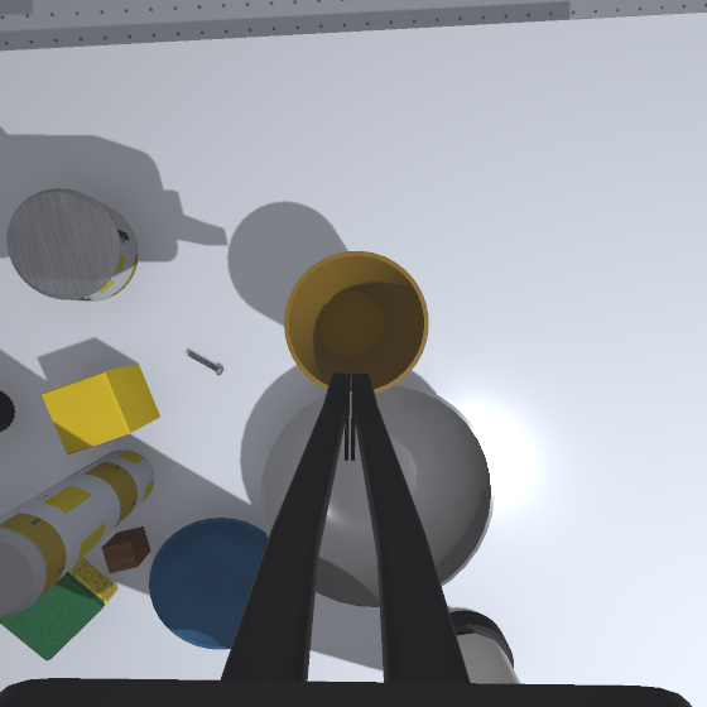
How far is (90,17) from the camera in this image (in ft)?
2.93

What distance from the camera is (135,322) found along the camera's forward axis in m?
0.33

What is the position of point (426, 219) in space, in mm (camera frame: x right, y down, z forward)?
(64, -119, 330)

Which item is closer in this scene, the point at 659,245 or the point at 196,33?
the point at 659,245

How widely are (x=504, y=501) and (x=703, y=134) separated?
1.244 ft

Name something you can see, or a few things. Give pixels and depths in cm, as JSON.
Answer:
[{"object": "bowl", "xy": [432, 475], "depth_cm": 34.6}, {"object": "can", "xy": [66, 525], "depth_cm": 23.3}, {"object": "bolt", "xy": [207, 364], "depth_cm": 32.8}, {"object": "cup", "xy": [356, 320], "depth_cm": 33.2}, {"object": "block", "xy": [101, 408], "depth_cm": 28.3}]

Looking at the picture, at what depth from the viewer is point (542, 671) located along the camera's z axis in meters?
0.38

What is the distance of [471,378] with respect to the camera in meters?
0.34

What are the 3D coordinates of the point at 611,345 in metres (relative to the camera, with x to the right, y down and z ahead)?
(0.241, -0.008, 0.348)

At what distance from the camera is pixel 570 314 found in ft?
1.13

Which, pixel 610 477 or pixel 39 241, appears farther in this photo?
pixel 610 477

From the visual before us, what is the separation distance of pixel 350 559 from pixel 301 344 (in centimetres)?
21.2

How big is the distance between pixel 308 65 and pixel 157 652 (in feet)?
1.81

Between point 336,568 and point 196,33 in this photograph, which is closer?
point 336,568

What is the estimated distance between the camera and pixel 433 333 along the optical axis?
0.34 metres

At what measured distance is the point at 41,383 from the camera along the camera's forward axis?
329 millimetres

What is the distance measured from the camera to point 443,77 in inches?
12.61

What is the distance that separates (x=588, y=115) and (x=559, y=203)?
0.259ft
